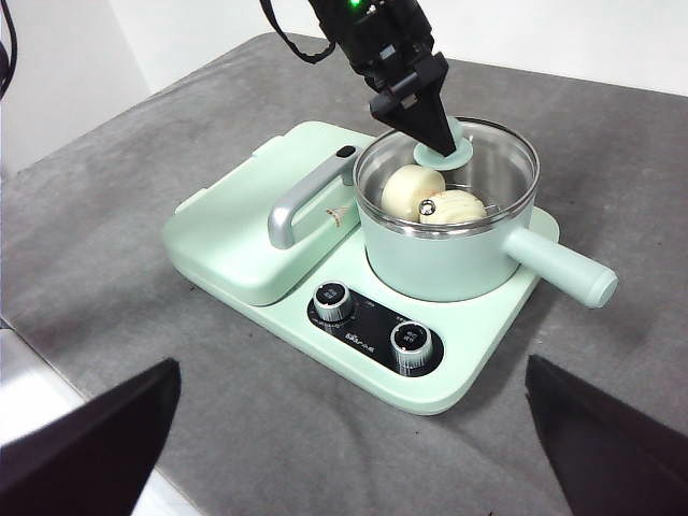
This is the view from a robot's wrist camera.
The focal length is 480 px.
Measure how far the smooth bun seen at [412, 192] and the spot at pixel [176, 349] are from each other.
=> About 29.1 centimeters
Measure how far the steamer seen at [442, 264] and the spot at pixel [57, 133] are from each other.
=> About 147.3 centimeters
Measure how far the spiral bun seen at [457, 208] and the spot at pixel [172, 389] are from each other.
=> About 32.6 centimeters
